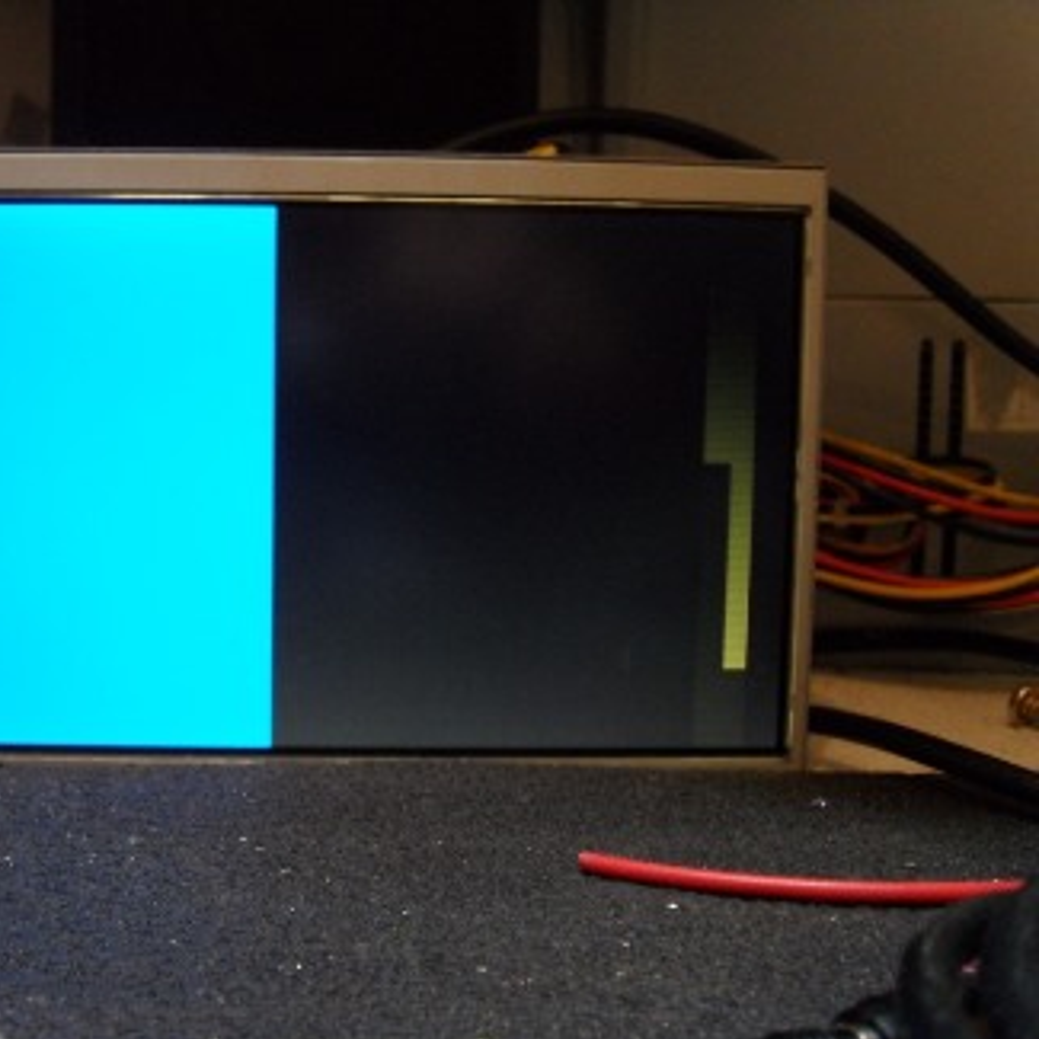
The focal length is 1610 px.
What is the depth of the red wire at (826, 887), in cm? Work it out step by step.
Edges: (579, 867), (1004, 892)
Physical size ≈ 5.5 cm
Size in the image = √((1004 − 579)² + (892 − 867)²) = 426 px
Depth = focal length × physical size ÷ size in the image = 1610 × 5.5 ÷ 426 = 20.8 cm
